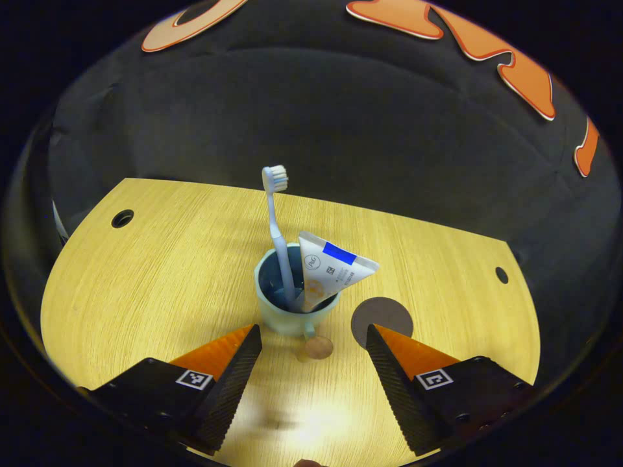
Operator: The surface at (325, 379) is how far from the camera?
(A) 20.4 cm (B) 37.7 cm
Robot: (A)
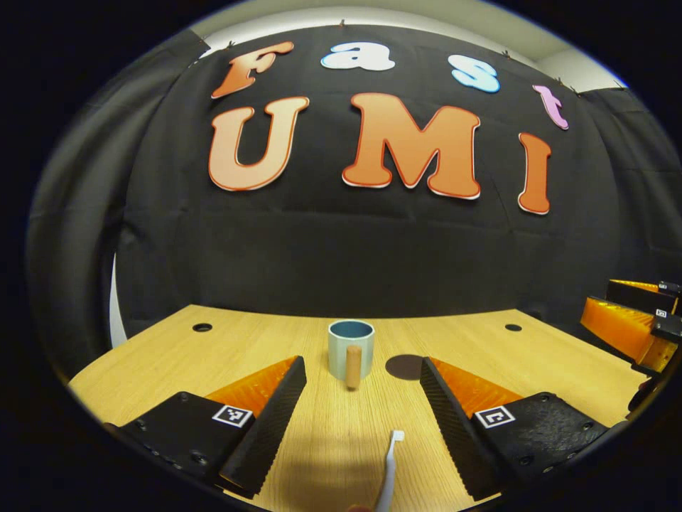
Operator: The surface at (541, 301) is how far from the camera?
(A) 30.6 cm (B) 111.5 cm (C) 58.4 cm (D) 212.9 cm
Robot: (C)
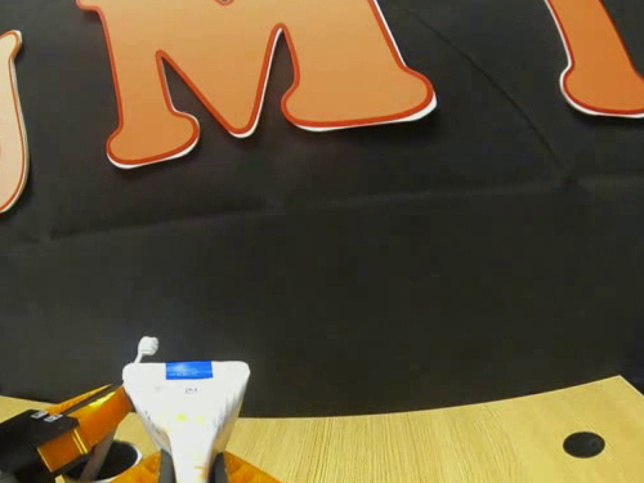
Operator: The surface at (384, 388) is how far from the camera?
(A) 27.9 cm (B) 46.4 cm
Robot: (B)
